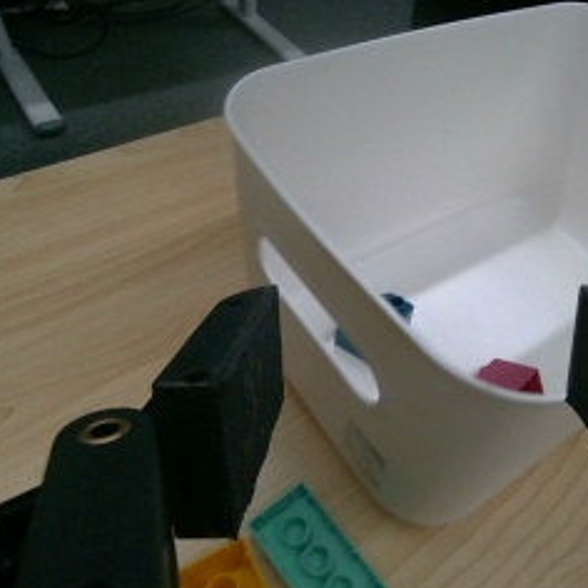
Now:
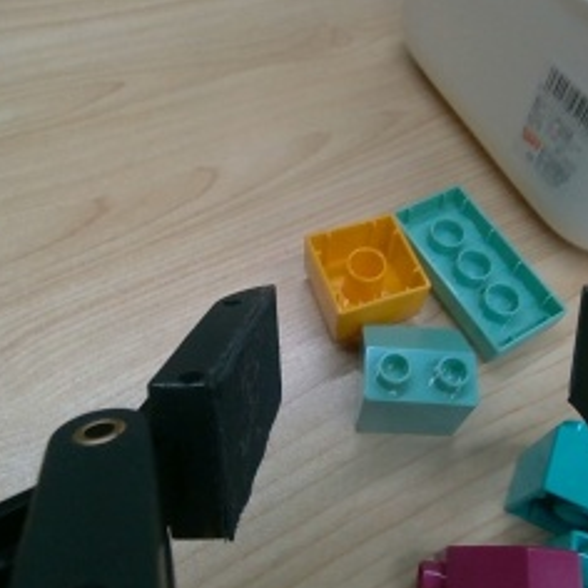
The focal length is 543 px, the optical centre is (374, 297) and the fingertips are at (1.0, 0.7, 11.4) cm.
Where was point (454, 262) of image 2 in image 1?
[299, 559]
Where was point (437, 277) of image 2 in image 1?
[283, 583]
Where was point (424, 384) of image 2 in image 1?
out of view
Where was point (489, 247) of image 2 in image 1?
[327, 539]
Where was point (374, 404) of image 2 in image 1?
out of view
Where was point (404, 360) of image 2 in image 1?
out of view
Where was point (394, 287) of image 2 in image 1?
out of view
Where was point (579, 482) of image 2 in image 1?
out of view
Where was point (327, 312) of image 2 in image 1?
out of view
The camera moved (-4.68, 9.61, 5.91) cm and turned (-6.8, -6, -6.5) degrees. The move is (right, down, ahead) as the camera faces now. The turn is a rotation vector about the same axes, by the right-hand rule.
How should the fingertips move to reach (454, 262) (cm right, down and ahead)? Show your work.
Match in image 1: (299, 559)
Lens distortion: small
Without the rotation = (299, 559) rotated by (6.8, 6, 6.5) degrees = (335, 475)
Disparity in y = 475 - 262 = 213 px
Pixels from centre = 475 - 297 = 178 px
Depth = (focal length × move down - pixels from centre × move ahead) / disparity = (543 × 9.61 - 178 × 5.91) / 213 = (5218.23 - 1051.98) / 213 = 4166.25 / 213 = 19.6 cm
Right of the camera = (x - centre x) × depth / focal length = (454 - 374) × 19.6 / 543 = 2.9 cm
Down from the camera = (y - centre y) × depth / focal length = (262 - 297) × 19.6 / 543 = -1.3 cm
Offset = (right, down, depth) - fingertips = (2.9, -1.3, 19.6) - (1.0, 0.7, 11.4) = (1.9, -2.0, 8.2) cm
Would closing now pinch that exact spot? no
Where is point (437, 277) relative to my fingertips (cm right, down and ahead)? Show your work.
Match in image 1: (283, 583)
Lens distortion: small
Without the rotation = (283, 583) rotated by (6.8, 6, 6.5) degrees = (318, 494)
Disparity in y = 494 - 277 = 217 px
Pixels from centre = 494 - 297 = 197 px
Depth = (focal length × move down - pixels from centre × move ahead) / disparity = (543 × 9.61 - 197 × 5.91) / 217 = (5218.23 - 1164.27) / 217 = 4053.96 / 217 = 18.7 cm
Right of the camera = (x - centre x) × depth / focal length = (437 - 374) × 18.7 / 543 = 2.2 cm
Down from the camera = (y - centre y) × depth / focal length = (277 - 297) × 18.7 / 543 = -0.7 cm
Offset = (right, down, depth) - fingertips = (2.2, -0.7, 18.7) - (1.0, 0.7, 11.4) = (1.2, -1.4, 7.3) cm
Would closing now pinch that exact spot? no
